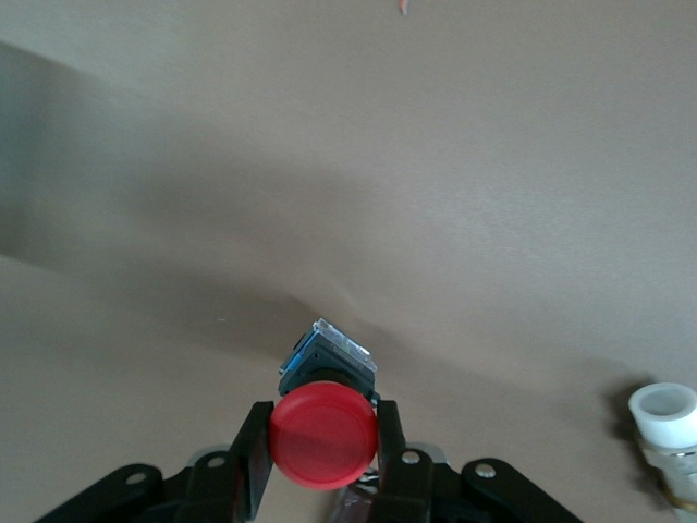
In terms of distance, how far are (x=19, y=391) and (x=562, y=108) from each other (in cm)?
35.3

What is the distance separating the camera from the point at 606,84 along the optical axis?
0.222 metres

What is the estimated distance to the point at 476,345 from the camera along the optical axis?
24.9cm

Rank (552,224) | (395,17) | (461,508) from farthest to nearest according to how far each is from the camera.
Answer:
(552,224)
(395,17)
(461,508)

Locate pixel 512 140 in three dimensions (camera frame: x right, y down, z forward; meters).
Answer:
(0.087, -0.068, 0.227)

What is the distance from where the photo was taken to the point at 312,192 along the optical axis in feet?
0.761

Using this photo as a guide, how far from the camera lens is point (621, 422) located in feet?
0.849

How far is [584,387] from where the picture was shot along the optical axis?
0.254m

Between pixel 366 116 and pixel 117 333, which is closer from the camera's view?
pixel 366 116

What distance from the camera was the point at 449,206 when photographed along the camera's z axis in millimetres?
234

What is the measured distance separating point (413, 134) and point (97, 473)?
28.2 centimetres

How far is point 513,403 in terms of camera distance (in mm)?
256

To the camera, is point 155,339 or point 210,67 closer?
point 210,67

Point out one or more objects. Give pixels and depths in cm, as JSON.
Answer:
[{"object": "red button", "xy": [325, 436], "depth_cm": 13.9}]

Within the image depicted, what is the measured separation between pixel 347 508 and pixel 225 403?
9.8 cm

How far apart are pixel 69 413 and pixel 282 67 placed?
240 mm

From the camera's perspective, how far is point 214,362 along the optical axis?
0.250 m

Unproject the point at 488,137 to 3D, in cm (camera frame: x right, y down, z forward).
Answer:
(7.4, -6.9, 22.7)
